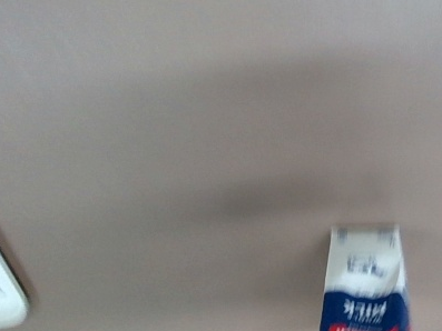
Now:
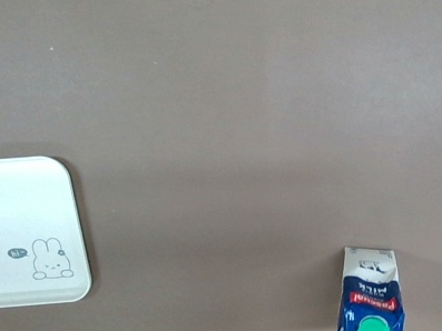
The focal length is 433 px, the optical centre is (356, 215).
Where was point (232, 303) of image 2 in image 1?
[202, 309]
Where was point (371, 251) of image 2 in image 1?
[366, 236]
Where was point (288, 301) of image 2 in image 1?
[271, 301]
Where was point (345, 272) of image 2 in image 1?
[327, 282]
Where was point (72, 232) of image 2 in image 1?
out of view
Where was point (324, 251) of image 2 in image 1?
[306, 235]
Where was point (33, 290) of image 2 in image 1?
out of view
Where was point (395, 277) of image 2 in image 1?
[399, 279]
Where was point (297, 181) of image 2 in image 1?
[253, 150]
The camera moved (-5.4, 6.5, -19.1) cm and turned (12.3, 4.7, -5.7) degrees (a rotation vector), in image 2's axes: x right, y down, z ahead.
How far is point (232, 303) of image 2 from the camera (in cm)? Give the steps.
Same point in image 1: (202, 309)
Lens distortion: small
Corrected for the turn = (202, 309) rotated by (-12.3, -4.7, 5.7) degrees = (133, 398)
Shift in x = 133 - 232 = -99 px
Pixels from centre = 133 - 356 = -223 px
Depth = (focal length * move right - pixels from centre * move ahead) / shift = (433 * (-5.4) - (-223) * (-19.1)) / (-99) = (-2338.2 - 4259.3) / (-99) = -6597.5 / (-99) = 66.6 cm
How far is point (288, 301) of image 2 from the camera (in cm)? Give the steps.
Same point in image 1: (271, 301)
Lens distortion: small
Corrected for the turn = (271, 301) rotated by (-12.3, -4.7, 5.7) degrees = (212, 395)
Shift in y = 395 - 301 = 94 px
Pixels from centre = 395 - 215 = 180 px
Depth = (focal length * move down - pixels from centre * move ahead) / shift = (433 * 6.5 - 180 * (-19.1)) / 94 = (2814.5 - (-3438)) / 94 = 6252.5 / 94 = 66.5 cm
